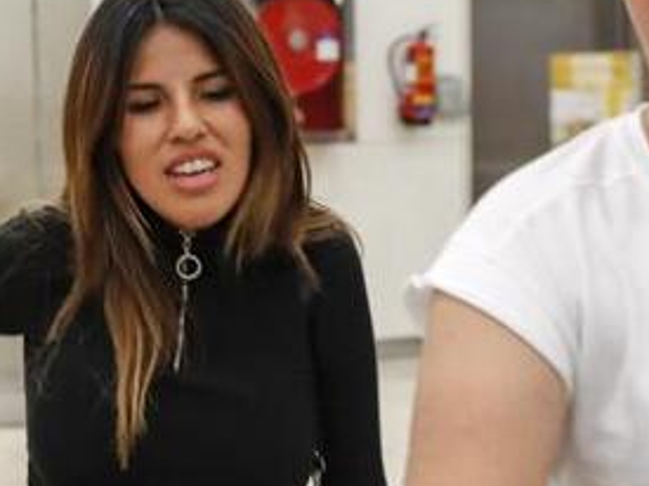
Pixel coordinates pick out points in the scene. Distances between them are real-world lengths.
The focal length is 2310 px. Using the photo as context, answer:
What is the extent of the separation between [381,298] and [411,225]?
15.9 inches

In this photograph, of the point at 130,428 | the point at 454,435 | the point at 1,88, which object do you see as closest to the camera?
the point at 454,435

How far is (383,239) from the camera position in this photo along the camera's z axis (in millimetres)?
11723

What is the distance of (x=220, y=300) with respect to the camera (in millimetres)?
3006

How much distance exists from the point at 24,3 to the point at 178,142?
278 inches

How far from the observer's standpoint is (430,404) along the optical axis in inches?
62.3

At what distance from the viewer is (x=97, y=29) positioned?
3012mm

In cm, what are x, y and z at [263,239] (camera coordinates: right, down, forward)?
(-8, 0, 300)

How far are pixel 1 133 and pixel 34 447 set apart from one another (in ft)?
23.1

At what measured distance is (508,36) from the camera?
40.3ft

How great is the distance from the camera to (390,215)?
11.7 metres

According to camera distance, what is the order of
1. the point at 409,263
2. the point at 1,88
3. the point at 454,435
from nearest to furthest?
the point at 454,435 < the point at 1,88 < the point at 409,263

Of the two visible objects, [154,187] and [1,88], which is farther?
[1,88]

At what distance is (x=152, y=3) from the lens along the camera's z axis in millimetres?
3016

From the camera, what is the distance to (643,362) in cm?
163

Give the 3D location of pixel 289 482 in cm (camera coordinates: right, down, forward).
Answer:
(-4, 30, 294)

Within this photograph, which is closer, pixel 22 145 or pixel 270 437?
pixel 270 437

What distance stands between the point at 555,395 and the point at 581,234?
0.12 meters

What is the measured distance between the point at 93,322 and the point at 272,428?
27 cm

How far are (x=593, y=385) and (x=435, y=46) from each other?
399 inches

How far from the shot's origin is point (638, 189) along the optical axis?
1.69 m

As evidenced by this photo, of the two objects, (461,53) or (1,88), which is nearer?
(1,88)

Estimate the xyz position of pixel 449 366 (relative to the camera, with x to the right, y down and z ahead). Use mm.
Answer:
(86, 85, 1588)
